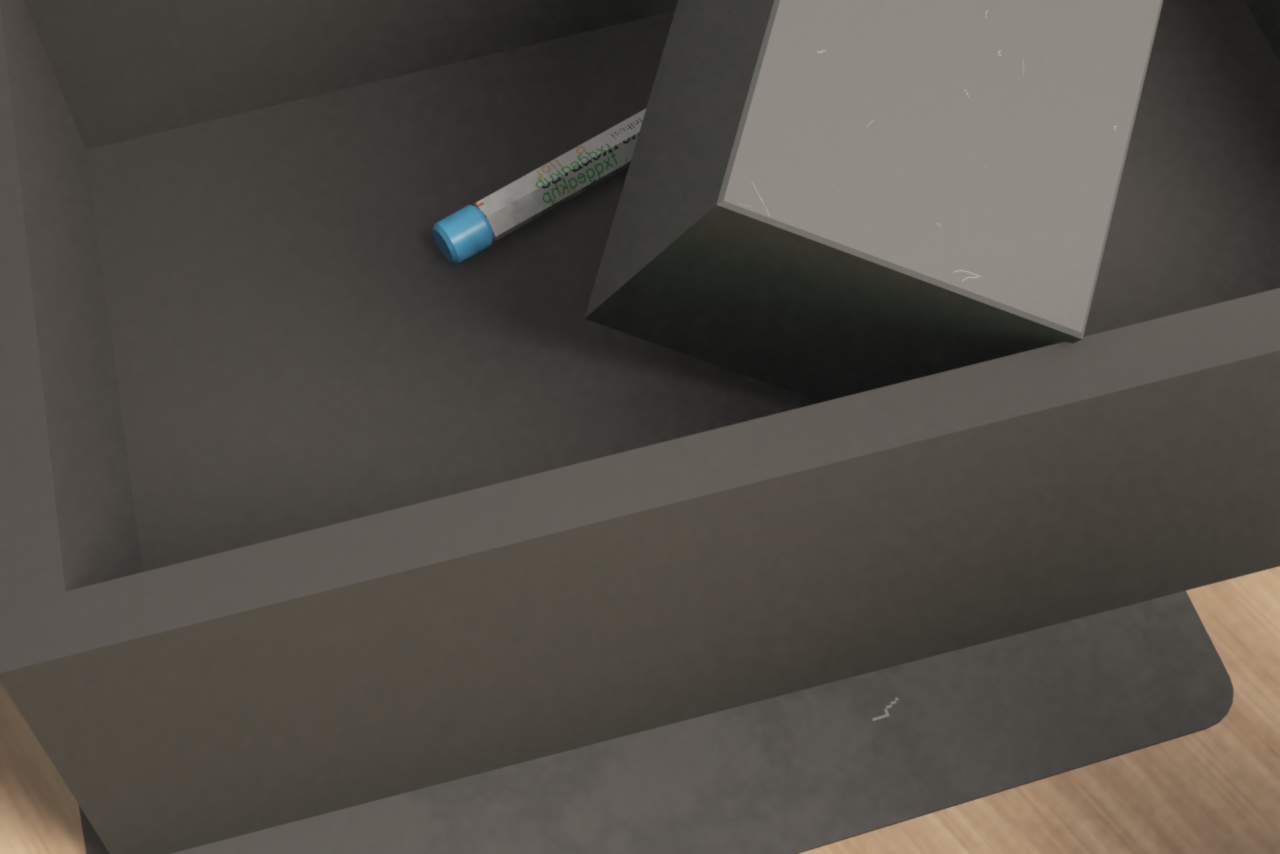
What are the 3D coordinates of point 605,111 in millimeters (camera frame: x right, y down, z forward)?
(-8, -74, 540)

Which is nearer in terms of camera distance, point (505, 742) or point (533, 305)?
point (505, 742)

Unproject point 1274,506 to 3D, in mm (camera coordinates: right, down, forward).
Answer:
(121, 15, 437)

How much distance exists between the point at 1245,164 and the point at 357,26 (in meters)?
0.21

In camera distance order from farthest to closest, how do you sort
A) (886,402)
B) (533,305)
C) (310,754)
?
(533,305), (310,754), (886,402)

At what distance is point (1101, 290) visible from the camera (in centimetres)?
49.6

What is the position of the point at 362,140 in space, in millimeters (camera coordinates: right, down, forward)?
(-65, -68, 541)

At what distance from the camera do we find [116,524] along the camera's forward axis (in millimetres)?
456

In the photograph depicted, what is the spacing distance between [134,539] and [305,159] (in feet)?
0.36

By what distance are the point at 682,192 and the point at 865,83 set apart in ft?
0.13

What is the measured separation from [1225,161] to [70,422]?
259mm

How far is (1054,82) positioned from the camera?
1.319ft

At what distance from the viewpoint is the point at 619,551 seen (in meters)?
0.40

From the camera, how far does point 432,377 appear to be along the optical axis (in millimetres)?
498

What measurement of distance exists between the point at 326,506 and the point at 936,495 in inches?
5.52

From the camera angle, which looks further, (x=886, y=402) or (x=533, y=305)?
(x=533, y=305)

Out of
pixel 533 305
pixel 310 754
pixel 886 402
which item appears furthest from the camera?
pixel 533 305

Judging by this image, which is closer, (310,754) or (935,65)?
(935,65)

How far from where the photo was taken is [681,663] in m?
0.43

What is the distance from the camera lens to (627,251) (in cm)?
44.5

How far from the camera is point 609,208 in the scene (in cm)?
52.2

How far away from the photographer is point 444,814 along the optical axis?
0.44m

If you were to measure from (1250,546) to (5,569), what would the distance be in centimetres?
23.4
